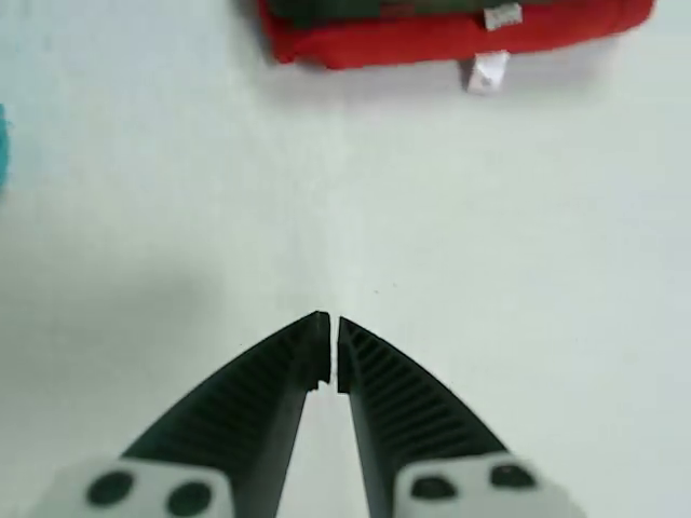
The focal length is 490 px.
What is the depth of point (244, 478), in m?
0.079
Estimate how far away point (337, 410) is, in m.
0.182
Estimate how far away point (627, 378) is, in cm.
20.2
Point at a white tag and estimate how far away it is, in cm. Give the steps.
Location: (488, 72)
Endpoints: (473, 67), (503, 76)
Span in pixels = sqrt((503 - 473)**2 + (76 - 67)**2) = 31 px
Physical span ~ 1.3 cm
Depth = focal length * physical span / span in pixels = 490 * 1.3 / 31 = 20.5 cm
